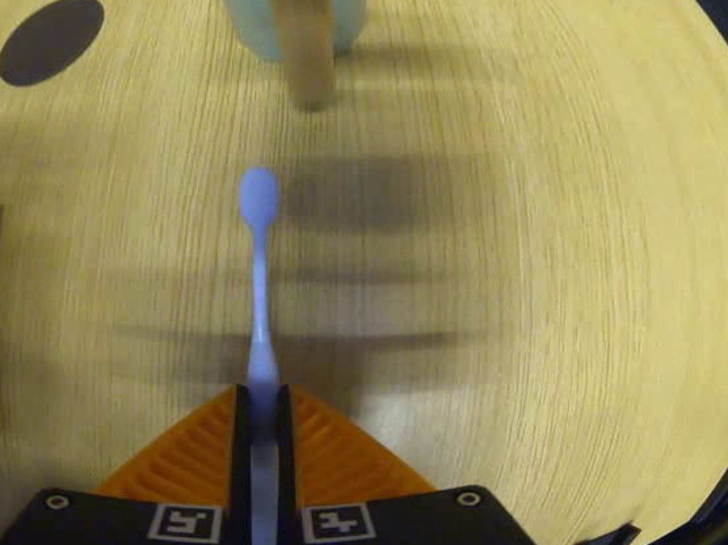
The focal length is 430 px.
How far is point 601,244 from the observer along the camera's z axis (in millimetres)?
197

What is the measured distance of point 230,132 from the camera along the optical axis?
0.626ft

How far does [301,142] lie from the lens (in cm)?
19.3

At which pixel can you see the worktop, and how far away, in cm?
(569,232), 19.6 cm

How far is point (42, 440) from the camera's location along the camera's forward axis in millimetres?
162

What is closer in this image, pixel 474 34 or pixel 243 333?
pixel 243 333

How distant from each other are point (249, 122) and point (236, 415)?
0.155 meters

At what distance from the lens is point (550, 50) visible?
0.211m

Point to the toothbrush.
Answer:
[257, 284]

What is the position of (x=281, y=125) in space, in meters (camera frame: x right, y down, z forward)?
(-0.039, -0.082, 0.193)

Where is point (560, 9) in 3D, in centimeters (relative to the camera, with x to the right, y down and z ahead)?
(15.5, -19.2, 21.7)

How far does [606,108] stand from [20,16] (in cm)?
43.5

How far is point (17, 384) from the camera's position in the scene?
165 mm

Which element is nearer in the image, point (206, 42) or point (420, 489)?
point (420, 489)

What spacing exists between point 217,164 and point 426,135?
105 mm

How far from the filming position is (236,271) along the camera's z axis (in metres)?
0.183

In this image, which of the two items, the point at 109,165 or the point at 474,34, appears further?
the point at 474,34

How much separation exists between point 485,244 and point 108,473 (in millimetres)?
224

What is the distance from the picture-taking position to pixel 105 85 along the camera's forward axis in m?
0.189
